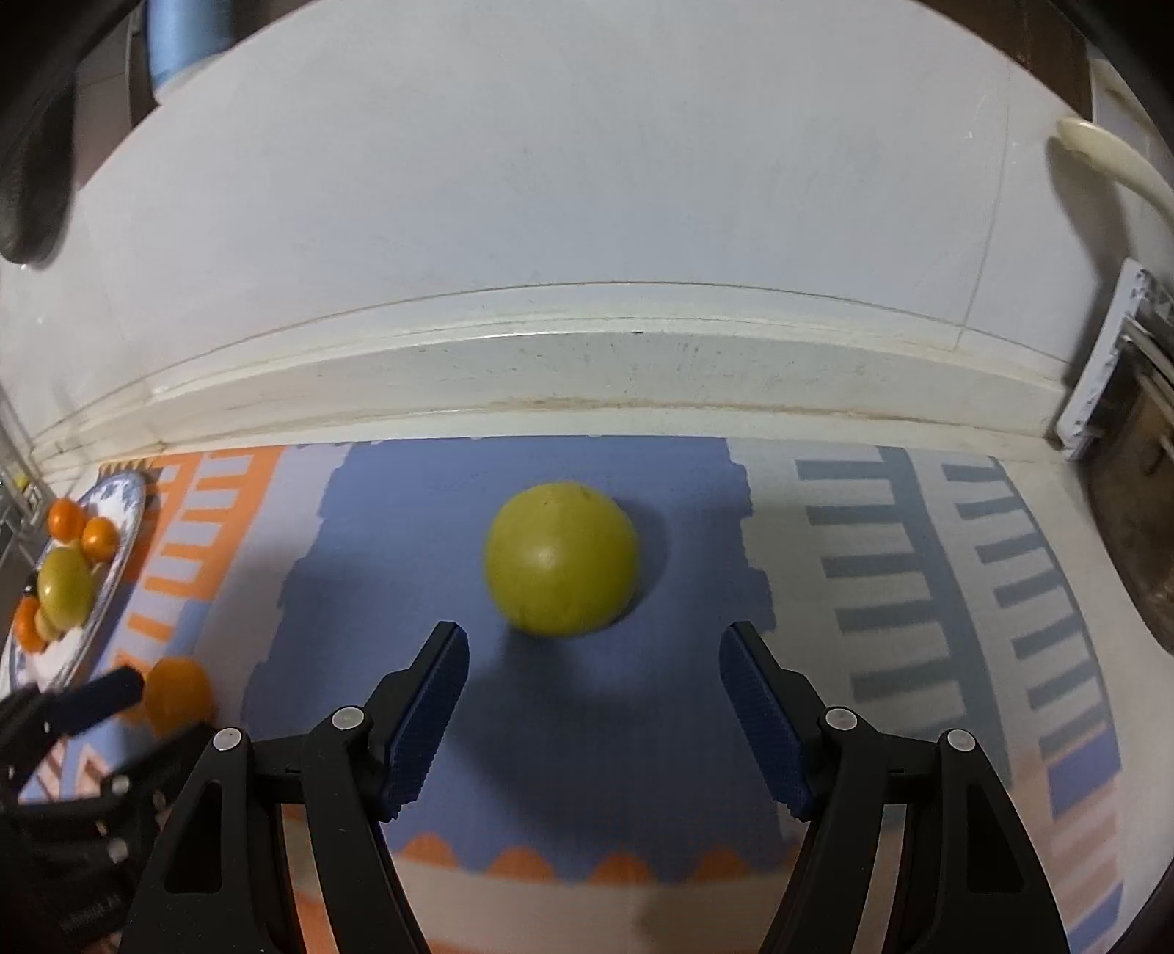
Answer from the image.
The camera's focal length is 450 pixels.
How must the yellow-green round fruit at column 562, row 558 translate in the camera frame (left/right, up/down, forward/back) to arrive where the raised ledge at column 587, row 367 is? Measure in cm.
Answer:
Right 0.5 centimetres, then up 8.1 centimetres, then forward 9.1 centimetres.
Is the yellow-green round fruit at column 562, row 558 more than 2 centimetres in width? Write 1 for yes and 0 for no.
Answer:
1
